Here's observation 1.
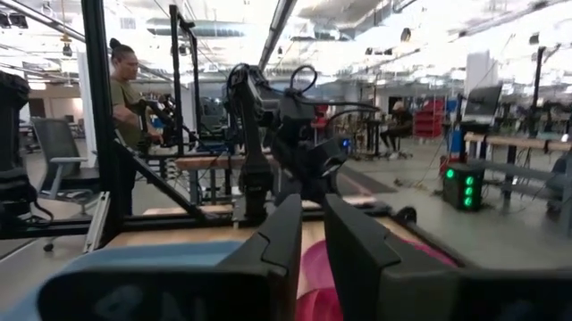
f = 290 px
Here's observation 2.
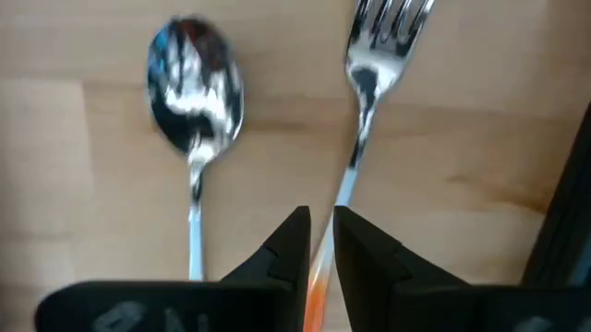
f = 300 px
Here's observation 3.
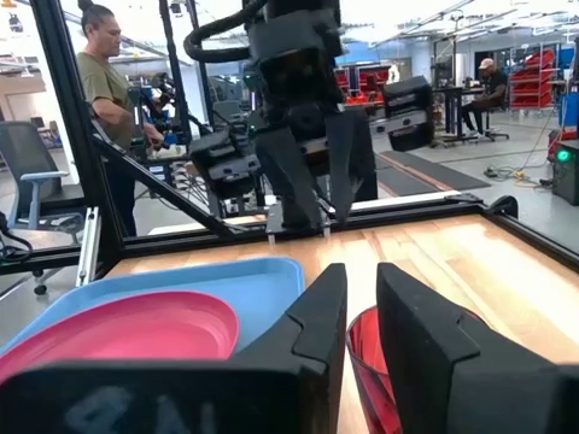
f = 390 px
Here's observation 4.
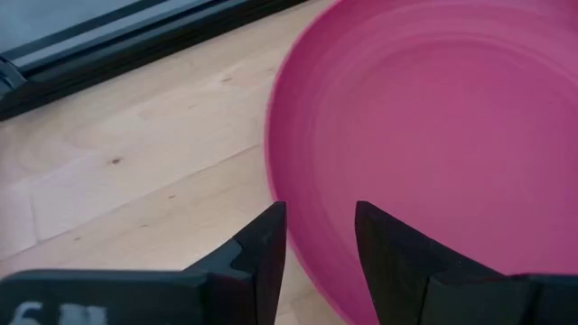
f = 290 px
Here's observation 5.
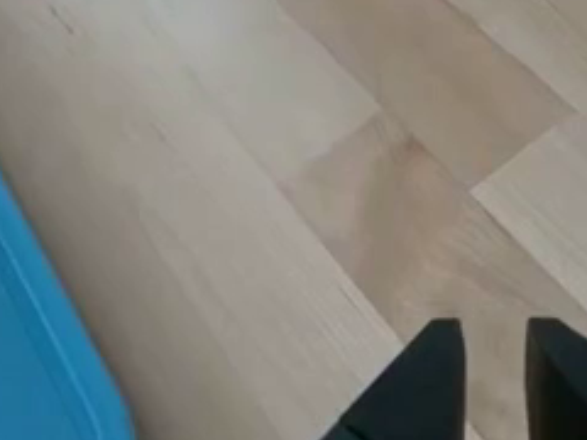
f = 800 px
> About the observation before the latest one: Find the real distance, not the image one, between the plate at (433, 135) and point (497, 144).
I get 0.04 m.
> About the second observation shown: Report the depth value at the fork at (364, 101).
0.12 m or so.
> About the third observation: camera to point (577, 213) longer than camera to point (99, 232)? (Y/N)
Y
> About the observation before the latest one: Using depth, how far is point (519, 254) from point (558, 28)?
They're about 0.16 m apart.
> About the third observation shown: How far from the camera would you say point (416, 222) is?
Roughly 0.78 m.
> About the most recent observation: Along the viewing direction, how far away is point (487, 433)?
Approximately 0.20 m.
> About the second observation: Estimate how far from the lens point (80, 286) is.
It's roughly 0.03 m from the lens.
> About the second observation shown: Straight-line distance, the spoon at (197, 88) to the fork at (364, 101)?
Straight line: 0.06 m.
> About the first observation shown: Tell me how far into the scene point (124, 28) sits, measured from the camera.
4.62 m from the camera.
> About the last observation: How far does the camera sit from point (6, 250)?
It's about 0.28 m away.
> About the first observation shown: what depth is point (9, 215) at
Roughly 0.70 m.
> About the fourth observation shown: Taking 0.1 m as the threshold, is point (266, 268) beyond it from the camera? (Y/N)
N
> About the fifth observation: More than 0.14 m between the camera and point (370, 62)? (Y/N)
Y
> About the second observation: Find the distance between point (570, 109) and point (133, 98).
Close to 0.18 m.
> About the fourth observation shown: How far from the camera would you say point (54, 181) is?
Point (54, 181) sits about 0.20 m away.
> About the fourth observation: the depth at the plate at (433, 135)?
About 0.20 m.
